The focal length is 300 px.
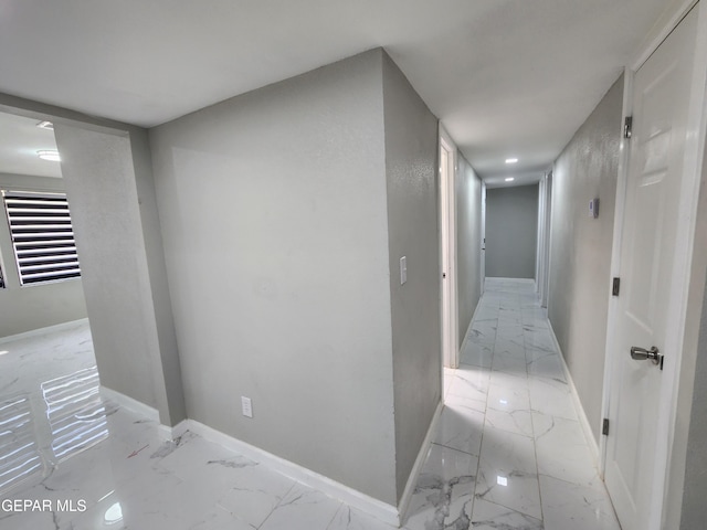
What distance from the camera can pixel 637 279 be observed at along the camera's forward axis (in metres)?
1.29

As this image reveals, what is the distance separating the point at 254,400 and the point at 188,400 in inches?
28.2

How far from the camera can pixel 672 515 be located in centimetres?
99

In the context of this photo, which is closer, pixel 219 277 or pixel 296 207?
pixel 296 207

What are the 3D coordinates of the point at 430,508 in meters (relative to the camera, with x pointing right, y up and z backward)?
(0.39, -1.25, -1.54)

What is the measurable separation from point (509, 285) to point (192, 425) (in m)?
6.22

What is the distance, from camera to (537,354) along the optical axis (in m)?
3.20

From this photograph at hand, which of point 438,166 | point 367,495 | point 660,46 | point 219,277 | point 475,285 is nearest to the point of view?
point 660,46

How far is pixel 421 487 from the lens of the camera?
5.46 ft

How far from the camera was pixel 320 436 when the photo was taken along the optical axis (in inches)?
63.9

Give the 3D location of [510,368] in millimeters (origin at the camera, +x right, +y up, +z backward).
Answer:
(1557, -1022, -2957)

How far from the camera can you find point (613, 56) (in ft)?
4.39

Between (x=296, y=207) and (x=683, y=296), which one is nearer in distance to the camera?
(x=683, y=296)

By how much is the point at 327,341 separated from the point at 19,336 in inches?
215

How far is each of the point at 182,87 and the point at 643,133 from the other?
2.10 metres

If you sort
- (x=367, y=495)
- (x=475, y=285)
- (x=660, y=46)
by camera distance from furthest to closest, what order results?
(x=475, y=285), (x=367, y=495), (x=660, y=46)

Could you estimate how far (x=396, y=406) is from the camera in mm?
1417

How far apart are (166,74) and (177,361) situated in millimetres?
1809

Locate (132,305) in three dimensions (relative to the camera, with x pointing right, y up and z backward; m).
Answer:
(-1.71, -0.31, -2.31)

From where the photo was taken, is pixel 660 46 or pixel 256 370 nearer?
pixel 660 46

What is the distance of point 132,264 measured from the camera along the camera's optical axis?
2.20 m

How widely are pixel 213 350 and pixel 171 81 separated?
5.04 ft

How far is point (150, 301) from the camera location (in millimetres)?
2029
